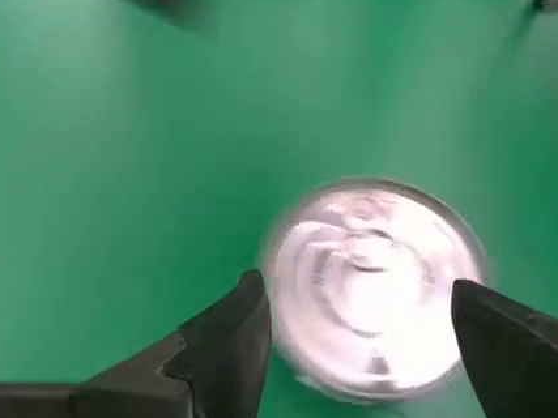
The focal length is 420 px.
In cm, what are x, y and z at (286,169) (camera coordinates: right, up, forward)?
(0.5, 2.0, 21.8)

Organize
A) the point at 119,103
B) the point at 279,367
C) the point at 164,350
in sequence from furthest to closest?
the point at 119,103 → the point at 279,367 → the point at 164,350

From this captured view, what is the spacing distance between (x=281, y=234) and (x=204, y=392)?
13.4 centimetres

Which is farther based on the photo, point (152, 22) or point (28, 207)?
point (152, 22)

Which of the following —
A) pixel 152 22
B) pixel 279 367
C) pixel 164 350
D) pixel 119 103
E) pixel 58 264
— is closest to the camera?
pixel 164 350

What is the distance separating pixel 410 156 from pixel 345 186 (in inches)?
1.62

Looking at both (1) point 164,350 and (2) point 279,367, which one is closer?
(1) point 164,350

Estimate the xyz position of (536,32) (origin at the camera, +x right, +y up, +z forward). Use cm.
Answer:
(17.2, 11.9, 26.9)

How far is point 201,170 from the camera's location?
0.721 ft

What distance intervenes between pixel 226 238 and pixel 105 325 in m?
0.062

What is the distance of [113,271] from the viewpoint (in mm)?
194

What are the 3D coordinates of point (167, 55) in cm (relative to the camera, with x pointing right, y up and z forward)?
(-6.5, 9.1, 26.4)

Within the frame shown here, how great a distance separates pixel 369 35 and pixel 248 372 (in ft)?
0.797

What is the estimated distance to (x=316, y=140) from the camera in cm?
22.7

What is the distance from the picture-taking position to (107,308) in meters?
0.185

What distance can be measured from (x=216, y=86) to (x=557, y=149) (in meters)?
0.194

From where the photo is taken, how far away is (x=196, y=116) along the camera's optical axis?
238 mm

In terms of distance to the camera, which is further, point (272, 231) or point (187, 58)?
point (187, 58)

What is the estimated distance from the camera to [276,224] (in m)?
0.202

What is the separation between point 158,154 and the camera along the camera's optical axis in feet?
0.741

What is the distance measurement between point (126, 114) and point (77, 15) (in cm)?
9.5

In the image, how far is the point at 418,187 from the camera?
0.687 feet

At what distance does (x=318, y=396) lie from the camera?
16.2 cm
